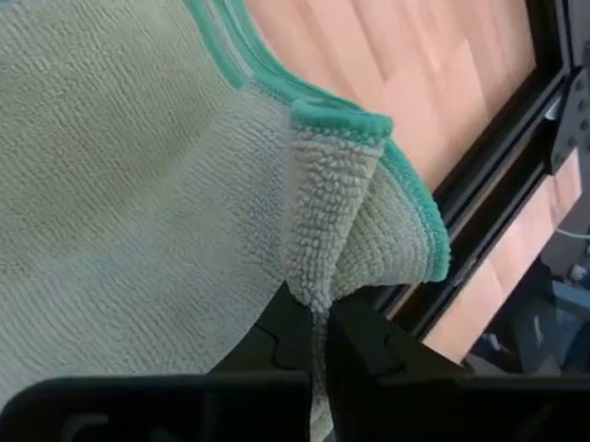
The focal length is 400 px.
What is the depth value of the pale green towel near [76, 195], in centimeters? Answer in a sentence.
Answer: The estimated depth of the pale green towel near [76, 195] from the camera is 14.7 cm.
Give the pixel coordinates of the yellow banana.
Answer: This image doesn't seem to have a yellow banana in it.
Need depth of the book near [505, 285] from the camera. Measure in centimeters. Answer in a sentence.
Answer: I can't tell, because I don't see any book.
